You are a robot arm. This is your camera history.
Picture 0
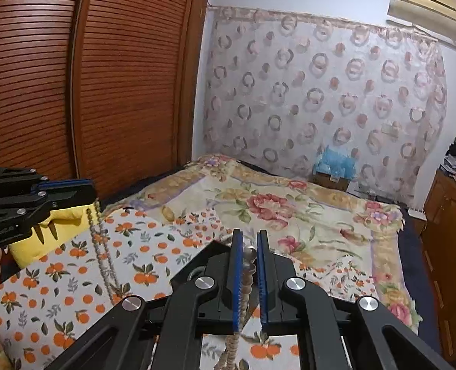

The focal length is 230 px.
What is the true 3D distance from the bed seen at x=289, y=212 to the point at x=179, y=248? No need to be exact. 82 cm
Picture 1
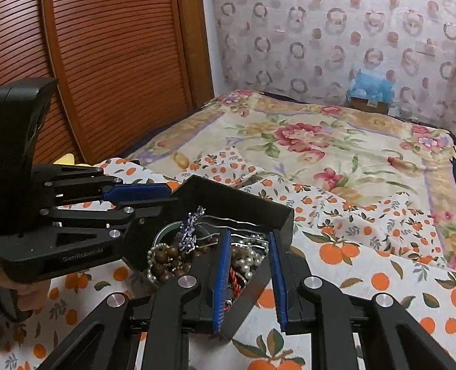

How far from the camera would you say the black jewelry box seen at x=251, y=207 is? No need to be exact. 24 cm
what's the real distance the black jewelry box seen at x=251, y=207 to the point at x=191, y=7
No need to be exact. 209 cm
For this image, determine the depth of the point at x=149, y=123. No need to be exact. 113 cm
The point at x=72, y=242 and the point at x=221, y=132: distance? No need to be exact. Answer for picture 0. 208 cm
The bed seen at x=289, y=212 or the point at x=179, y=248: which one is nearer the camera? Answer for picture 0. the point at x=179, y=248
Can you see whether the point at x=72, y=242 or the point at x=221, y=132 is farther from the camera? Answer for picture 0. the point at x=221, y=132
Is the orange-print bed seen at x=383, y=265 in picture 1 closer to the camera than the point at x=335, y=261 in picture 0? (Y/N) Y
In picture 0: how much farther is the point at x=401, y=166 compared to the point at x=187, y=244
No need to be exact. 114 cm
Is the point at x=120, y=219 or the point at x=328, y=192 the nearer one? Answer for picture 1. the point at x=120, y=219
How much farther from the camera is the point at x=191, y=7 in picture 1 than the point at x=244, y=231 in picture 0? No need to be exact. 58 cm
